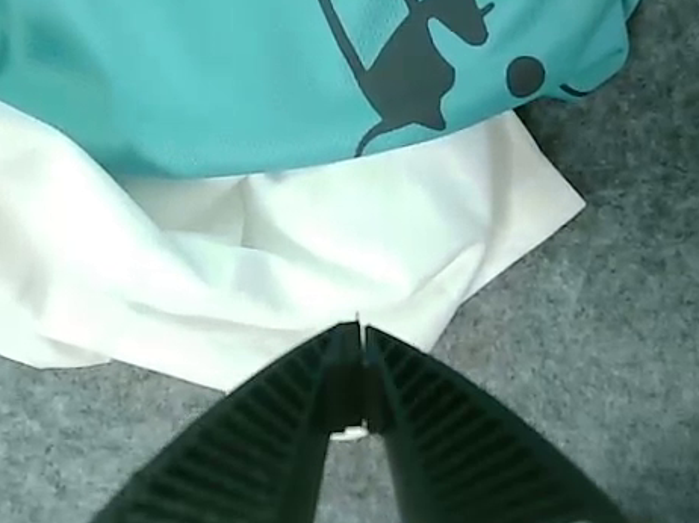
### How far back from the lens is the crumpled white cotton shirt at (206, 271)?
6.5 in.

### What distance is the surface at (212, 358) from the camera at?
7.1 in.

### Would the surface at (421, 495) be farther from the viewpoint than the surface at (621, 501)? True or false?
False.

### How far does the surface at (155, 352) sit from the crumpled white cotton shirt at (206, 271)?
1.1 in.

